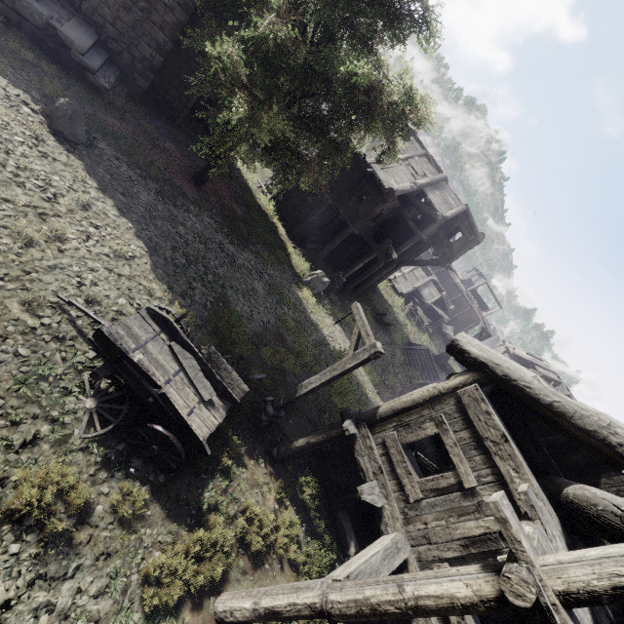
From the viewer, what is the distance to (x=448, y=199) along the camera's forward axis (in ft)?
65.8

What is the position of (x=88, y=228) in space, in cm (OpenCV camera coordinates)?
(-580, -216, 809)

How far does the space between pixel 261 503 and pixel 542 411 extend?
6.48 meters

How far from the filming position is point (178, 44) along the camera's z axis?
47.5ft

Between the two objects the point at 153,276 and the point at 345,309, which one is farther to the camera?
the point at 345,309

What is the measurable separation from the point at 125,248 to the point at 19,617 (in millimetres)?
7356

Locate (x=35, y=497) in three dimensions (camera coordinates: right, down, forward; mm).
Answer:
(-3935, 2644, 4441)

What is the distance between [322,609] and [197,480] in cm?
348

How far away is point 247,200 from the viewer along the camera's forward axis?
1817 cm

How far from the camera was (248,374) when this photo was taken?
9750 millimetres

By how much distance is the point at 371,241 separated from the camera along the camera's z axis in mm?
21141

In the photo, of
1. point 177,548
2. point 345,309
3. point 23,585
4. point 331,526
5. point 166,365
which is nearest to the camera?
point 23,585

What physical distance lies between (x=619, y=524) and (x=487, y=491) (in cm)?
252

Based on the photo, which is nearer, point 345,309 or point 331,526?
point 331,526

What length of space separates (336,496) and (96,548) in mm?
6794

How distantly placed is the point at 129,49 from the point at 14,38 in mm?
4320

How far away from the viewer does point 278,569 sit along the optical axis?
7.12 m

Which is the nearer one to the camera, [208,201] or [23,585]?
[23,585]

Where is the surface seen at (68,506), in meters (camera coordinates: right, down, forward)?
(-3.68, 2.94, 4.72)

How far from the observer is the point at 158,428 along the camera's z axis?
5.66 meters

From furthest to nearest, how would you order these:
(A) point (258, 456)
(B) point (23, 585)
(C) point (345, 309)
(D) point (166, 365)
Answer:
1. (C) point (345, 309)
2. (A) point (258, 456)
3. (D) point (166, 365)
4. (B) point (23, 585)

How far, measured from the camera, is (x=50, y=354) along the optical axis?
5699 mm

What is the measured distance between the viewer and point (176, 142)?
15.6 m
